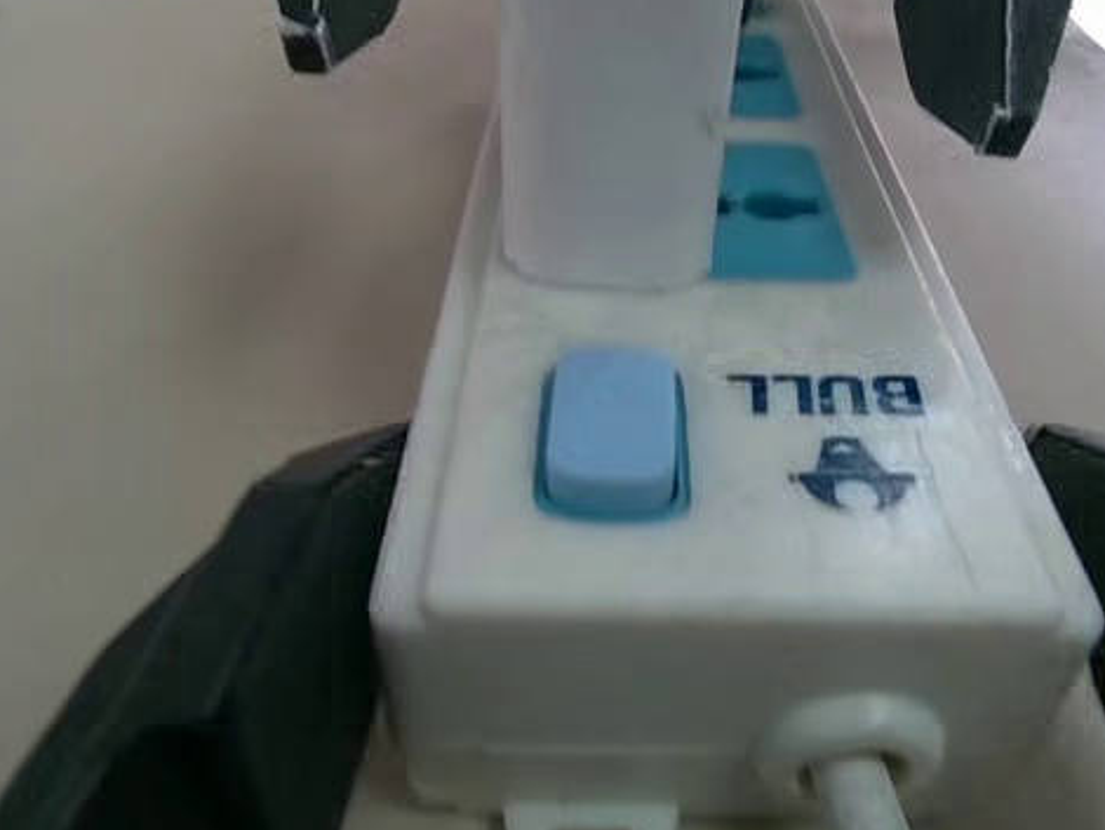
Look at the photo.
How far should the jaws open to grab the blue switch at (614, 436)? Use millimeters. 13
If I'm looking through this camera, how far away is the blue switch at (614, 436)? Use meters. 0.080
